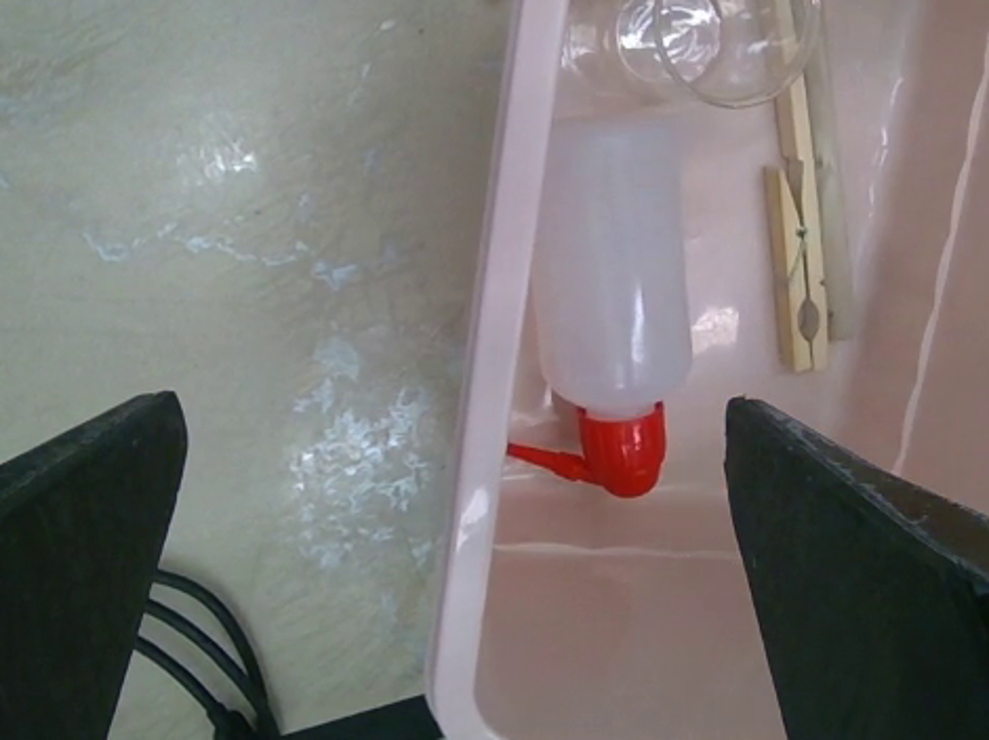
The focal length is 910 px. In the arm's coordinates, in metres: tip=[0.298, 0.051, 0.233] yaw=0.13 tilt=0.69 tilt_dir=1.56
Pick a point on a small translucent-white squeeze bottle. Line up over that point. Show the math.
Small translucent-white squeeze bottle: pixel (611, 289)
Where the gripper would land: (408, 238)
Gap right in the image ≈ 0.072 m
Gap up in the image ≈ -0.012 m
Image right, in the arm's axes = (cos(yaw), sin(yaw)) = (cos(0.13), sin(0.13)) = (0.992, 0.130)
Image up, in the arm's axes = (-sin(yaw), cos(yaw)) = (-0.130, 0.992)
Move = gap right × image right + gap up × image up = 0.072 × (0.992, 0.130) + (-0.012) × (-0.130, 0.992) = (0.073, -0.003) m
New position = tip + move = (0.298, 0.051) + (0.073, -0.003) = (0.371, 0.048) m
Distance to move = √(0.073² + (-0.003)²) = 0.073 m
Lined up before the move (within 0.02 m)? 0.073 ≥ 0.02, so no
